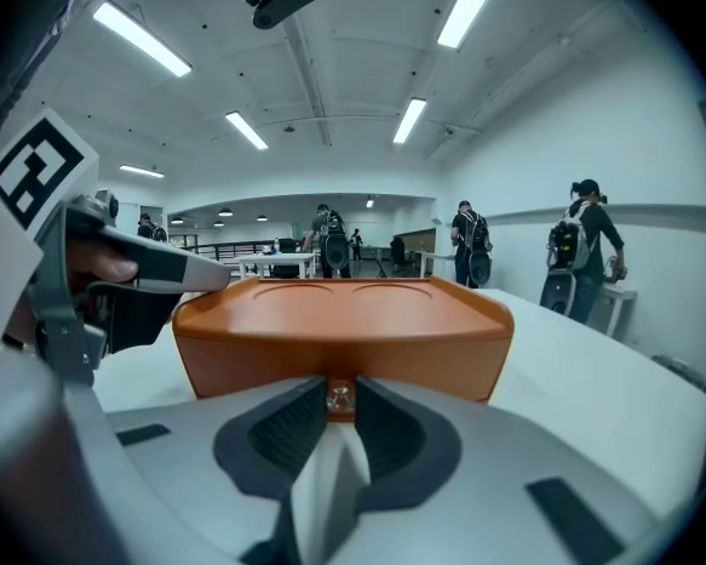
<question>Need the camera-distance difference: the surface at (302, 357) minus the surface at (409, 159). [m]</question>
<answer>approx. -3.72 m</answer>
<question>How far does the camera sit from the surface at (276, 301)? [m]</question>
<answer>approx. 0.16 m</answer>
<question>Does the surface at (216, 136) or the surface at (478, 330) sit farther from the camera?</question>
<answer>the surface at (216, 136)</answer>
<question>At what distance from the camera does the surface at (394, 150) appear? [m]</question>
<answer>approx. 3.77 m</answer>
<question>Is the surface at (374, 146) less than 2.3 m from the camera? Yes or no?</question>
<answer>no</answer>
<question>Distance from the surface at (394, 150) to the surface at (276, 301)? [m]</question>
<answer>approx. 4.90 m</answer>
